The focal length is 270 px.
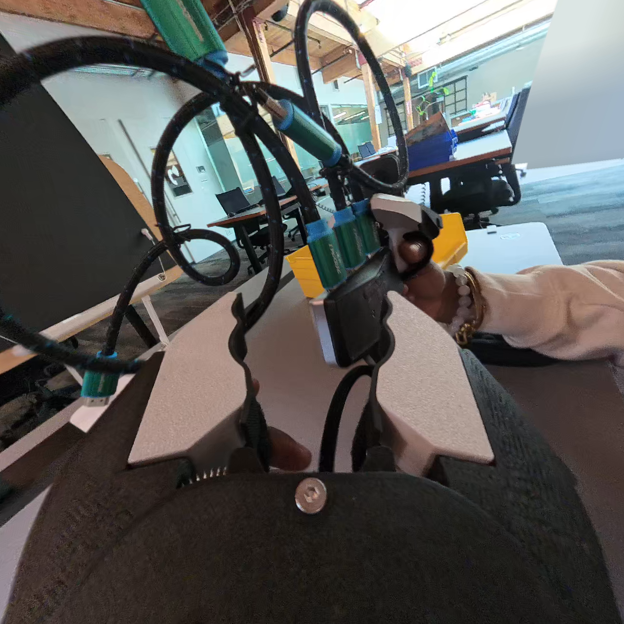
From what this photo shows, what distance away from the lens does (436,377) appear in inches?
3.07

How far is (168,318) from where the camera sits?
9.645 ft

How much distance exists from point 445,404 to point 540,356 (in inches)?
11.72

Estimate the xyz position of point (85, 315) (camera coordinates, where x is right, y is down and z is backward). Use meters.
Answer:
(-0.321, 0.005, -0.380)

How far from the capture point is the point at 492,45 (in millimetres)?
4667

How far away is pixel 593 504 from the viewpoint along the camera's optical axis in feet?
0.58

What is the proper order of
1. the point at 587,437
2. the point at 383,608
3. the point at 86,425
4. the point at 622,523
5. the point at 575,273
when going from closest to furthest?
the point at 383,608 → the point at 622,523 → the point at 587,437 → the point at 575,273 → the point at 86,425

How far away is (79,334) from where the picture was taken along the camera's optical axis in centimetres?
338.4

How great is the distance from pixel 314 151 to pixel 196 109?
5.0 cm

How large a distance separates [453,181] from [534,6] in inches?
200.72

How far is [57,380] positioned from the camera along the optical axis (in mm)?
2361

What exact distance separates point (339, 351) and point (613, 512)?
0.22 meters

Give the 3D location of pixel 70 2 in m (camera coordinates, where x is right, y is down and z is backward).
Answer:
(-2.807, -3.610, -3.143)

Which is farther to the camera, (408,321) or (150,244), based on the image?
(150,244)

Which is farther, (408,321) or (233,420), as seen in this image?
(408,321)

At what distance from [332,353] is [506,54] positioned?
285.32 inches

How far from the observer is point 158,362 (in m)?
0.09

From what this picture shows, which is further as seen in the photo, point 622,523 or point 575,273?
point 575,273

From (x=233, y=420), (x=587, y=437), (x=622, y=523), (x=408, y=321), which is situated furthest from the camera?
(x=587, y=437)

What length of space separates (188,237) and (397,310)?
0.13 metres

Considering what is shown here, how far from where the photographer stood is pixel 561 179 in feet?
10.13

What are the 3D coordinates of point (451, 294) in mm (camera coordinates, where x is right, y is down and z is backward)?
(138, -17, -261)

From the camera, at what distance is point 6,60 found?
6.4 cm
